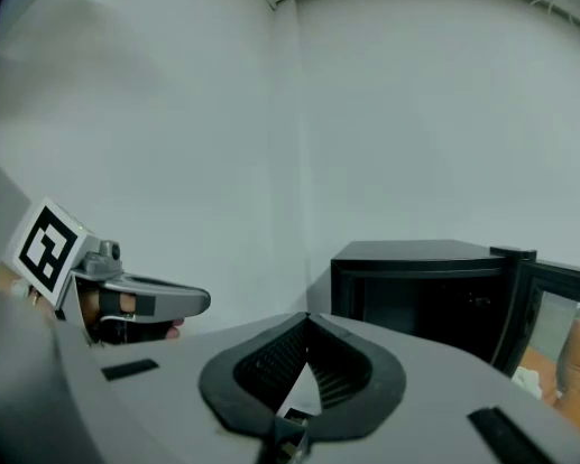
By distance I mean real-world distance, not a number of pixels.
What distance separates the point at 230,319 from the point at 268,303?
206 millimetres

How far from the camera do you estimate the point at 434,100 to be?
41.4cm

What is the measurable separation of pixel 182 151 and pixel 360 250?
52.7cm

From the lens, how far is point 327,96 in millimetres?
616

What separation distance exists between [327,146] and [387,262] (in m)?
0.552

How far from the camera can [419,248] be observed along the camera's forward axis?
343 mm

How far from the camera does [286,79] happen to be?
0.663 meters

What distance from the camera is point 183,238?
0.414 m

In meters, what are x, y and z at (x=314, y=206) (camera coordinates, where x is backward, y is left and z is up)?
(-0.674, -0.099, 0.103)

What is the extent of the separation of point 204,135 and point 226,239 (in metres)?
0.331

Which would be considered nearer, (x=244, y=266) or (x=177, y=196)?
(x=177, y=196)

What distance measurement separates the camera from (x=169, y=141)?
362mm

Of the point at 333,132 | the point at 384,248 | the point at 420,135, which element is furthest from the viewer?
the point at 333,132

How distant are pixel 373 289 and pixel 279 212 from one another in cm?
46.0

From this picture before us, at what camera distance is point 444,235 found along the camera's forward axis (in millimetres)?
456

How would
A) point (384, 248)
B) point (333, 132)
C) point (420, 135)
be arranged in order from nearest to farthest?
point (384, 248)
point (420, 135)
point (333, 132)

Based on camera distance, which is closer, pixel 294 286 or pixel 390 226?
pixel 390 226

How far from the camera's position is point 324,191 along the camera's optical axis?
652 millimetres

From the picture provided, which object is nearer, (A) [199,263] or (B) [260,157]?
(A) [199,263]

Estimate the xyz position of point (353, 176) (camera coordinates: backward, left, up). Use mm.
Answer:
(-597, -240, 214)

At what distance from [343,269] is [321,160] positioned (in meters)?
0.505

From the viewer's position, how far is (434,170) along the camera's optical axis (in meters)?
0.457

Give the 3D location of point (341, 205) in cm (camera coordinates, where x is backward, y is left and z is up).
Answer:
(-62.6, -19.8, 10.3)
